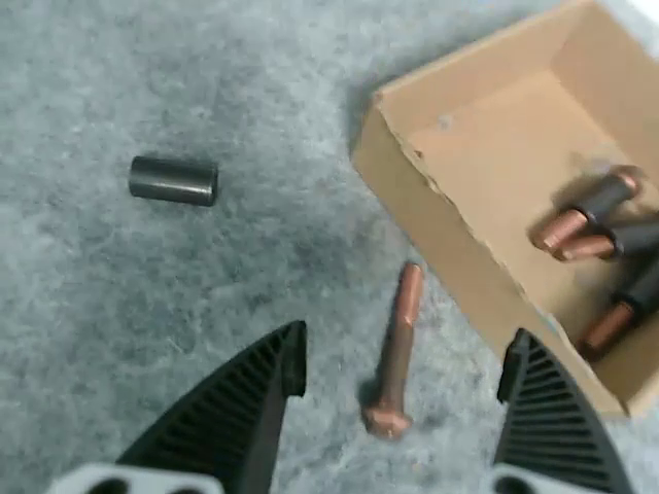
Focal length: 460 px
The breadth of the sleeve is about 19 mm.
From the look of it, the sleeve is 201 mm from the camera.
Of the box and the copper bolt, the more distant from the viewpoint is the box.
The direct distance between the box at x=493, y=153 and the sleeve at x=174, y=180 works out to 176 mm.
